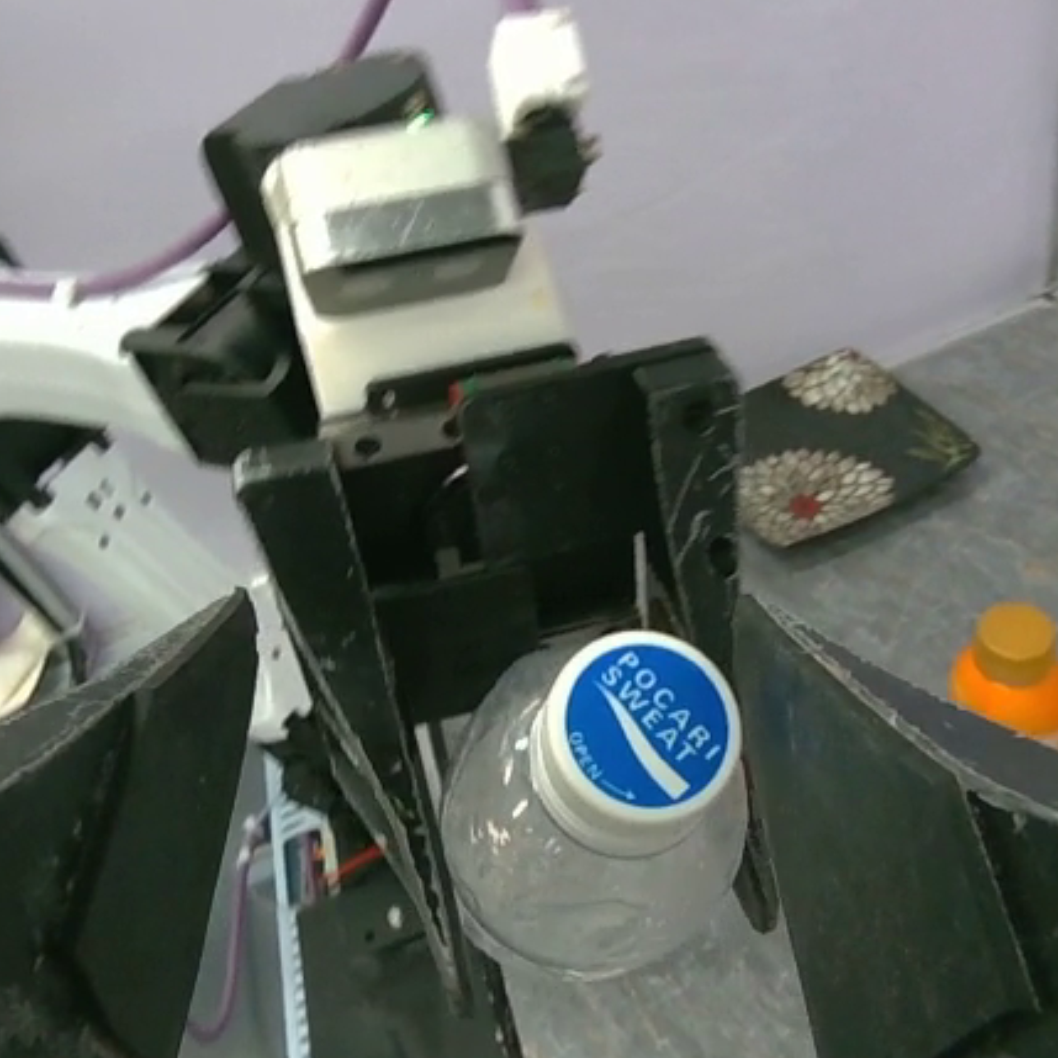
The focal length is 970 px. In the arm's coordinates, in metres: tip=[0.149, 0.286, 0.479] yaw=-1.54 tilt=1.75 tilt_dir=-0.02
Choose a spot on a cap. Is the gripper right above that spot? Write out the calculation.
Cap: pixel (637, 743)
Where the gripper would land: (529, 702)
Gap right in the image ≈ 0.017 m
Gap up in the image ≈ -0.018 m
Image right, in the arm's axes = (cos(yaw), sin(yaw)) = (cos(-1.54), sin(-1.54)) = (0.031, -1.000)
Image up, in the arm's axes = (-sin(yaw), cos(yaw)) = (1.000, 0.031)
Move = gap right * image right + gap up * image up = 0.017 * (0.031, -1.000) + (-0.018) * (1.000, 0.031) = (-0.017, -0.018) m
New position = tip + move = (0.149, 0.286) + (-0.017, -0.018) = (0.132, 0.268) m
Length of the move = sqrt((-0.017)^2 + (-0.018)^2) = 0.025 m
Lined up (within 0.02 m)? 0.025 >= 0.02, so no
